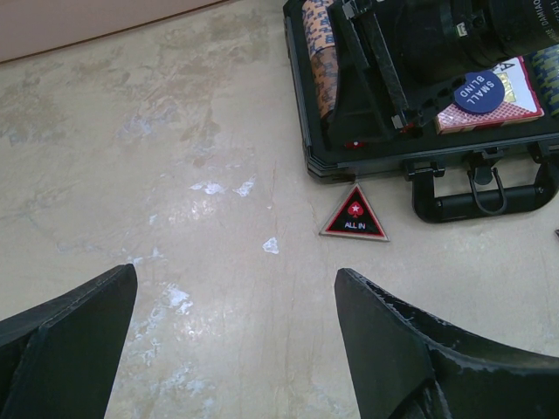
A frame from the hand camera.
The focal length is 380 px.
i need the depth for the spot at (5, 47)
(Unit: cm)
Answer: 44.6
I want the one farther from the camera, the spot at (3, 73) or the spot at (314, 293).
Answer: spot at (3, 73)
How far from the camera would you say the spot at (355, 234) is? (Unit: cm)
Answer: 38.6
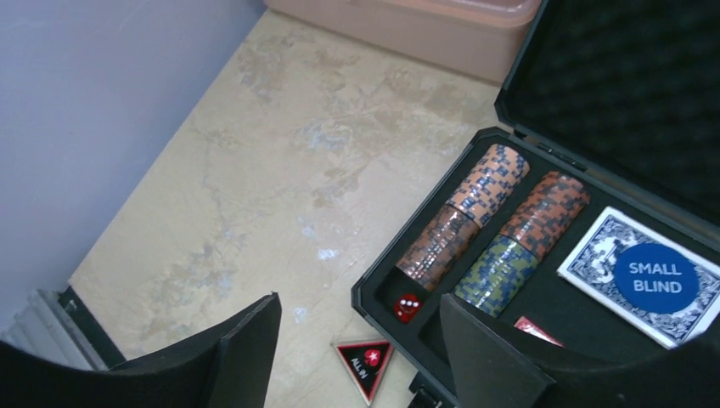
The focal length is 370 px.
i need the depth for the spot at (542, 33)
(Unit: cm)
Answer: 29.3
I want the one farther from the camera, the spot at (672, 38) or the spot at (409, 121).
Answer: spot at (409, 121)
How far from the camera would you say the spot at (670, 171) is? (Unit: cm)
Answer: 27.4
